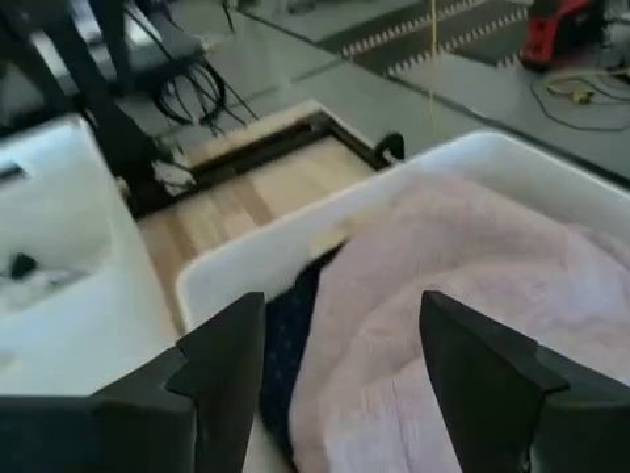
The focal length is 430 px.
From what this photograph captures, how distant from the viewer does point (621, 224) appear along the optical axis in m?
0.308

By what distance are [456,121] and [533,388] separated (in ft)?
7.818

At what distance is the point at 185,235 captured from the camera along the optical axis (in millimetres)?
684

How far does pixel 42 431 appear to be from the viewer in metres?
0.033

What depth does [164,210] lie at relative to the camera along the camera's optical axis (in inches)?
29.42

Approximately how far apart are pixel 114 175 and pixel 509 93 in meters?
2.310

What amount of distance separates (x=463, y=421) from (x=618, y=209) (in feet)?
0.980

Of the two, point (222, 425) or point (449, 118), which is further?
point (449, 118)

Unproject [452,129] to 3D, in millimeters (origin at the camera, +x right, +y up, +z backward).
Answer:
(704, 550, -2208)

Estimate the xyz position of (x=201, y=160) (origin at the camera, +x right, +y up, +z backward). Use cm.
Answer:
(-22.2, 14.7, -82.1)

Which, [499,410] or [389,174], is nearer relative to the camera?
[499,410]

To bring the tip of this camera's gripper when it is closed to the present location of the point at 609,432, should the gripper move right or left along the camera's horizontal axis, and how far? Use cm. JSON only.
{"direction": "right", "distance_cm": 2.7}

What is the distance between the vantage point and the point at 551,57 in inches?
99.58

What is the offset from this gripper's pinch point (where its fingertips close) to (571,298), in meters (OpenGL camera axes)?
(0.142, -0.017, -0.140)

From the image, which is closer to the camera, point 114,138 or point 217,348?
point 217,348

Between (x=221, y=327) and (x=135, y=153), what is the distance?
672 millimetres

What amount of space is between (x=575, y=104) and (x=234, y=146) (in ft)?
6.775

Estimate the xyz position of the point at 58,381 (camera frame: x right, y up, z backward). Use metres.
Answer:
(-0.247, -0.139, -0.395)

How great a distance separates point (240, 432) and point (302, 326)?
0.808 ft

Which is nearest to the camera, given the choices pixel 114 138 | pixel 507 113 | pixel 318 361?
pixel 318 361

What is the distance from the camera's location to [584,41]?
2.572 meters

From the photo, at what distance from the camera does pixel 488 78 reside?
2.540m

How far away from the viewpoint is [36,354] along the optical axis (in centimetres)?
37.2

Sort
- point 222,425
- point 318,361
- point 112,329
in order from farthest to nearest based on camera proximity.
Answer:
point 112,329, point 318,361, point 222,425

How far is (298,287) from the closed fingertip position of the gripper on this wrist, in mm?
239

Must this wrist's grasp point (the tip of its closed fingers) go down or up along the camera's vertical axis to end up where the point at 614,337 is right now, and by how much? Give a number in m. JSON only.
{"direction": "down", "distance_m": 0.037}

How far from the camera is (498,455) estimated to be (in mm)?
71
